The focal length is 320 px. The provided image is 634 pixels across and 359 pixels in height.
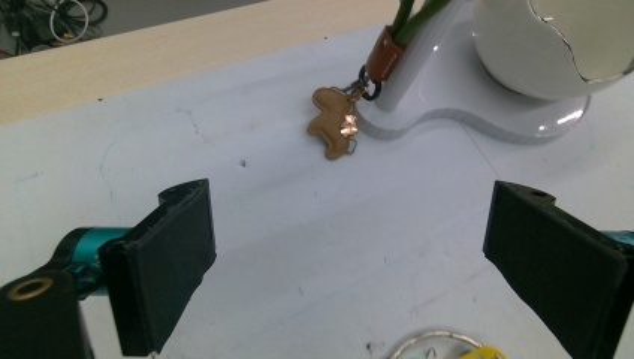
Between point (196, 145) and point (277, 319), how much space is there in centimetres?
13.8

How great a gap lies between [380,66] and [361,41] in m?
0.110

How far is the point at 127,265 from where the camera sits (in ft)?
0.198

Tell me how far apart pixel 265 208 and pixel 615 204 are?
30.6 centimetres

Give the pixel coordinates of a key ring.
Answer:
(440, 344)

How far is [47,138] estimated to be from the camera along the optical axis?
0.757 ft

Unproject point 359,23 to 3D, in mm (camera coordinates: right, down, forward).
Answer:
(47, -166, 345)

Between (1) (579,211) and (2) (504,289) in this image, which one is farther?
(1) (579,211)

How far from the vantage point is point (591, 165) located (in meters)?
0.298

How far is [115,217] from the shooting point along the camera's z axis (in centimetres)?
21.7

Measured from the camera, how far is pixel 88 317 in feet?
0.632

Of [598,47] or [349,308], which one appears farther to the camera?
[598,47]

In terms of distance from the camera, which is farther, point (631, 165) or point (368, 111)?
point (631, 165)

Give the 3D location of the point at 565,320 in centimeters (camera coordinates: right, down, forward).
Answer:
(5.4, 3.1, 7.0)

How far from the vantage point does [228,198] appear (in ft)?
0.768

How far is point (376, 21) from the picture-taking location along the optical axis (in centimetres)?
35.0

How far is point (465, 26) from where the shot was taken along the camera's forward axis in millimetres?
319

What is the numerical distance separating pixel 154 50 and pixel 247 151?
14.3cm

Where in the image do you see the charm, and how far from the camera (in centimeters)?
[334,124], 25.9 centimeters
